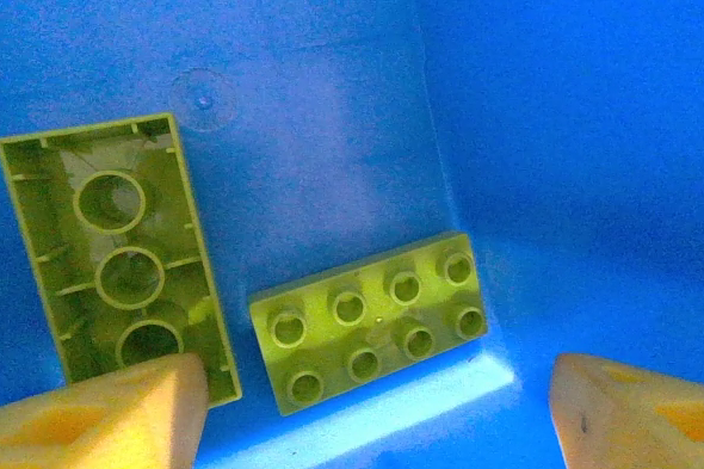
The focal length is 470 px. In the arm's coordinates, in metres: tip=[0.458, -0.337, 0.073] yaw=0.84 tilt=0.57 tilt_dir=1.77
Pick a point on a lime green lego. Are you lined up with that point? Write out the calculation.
Lime green lego: at (350, 325)
Going straight down, the gripper lands at: (332, 334)
Offset right in the picture ≈ 0.004 m
Offset up in the picture ≈ 0.003 m
Picture right, in the arm's axes = (cos(yaw), sin(yaw)) = (cos(0.84), sin(0.84)) = (0.667, 0.745)
Picture up, in the arm's axes = (-sin(yaw), cos(yaw)) = (-0.745, 0.667)
Move = offset right · picture right + offset up · picture up = 0.004 · (0.667, 0.745) + 0.003 · (-0.745, 0.667) = (0.000, 0.005) m
Target = tip + move = (0.458, -0.337) + (0.000, 0.005) = (0.458, -0.332) m
Length of the move = √(0.000² + 0.005²) = 0.005 m
Lined up (within 0.02 m)? 0.005 < 0.02, so yes
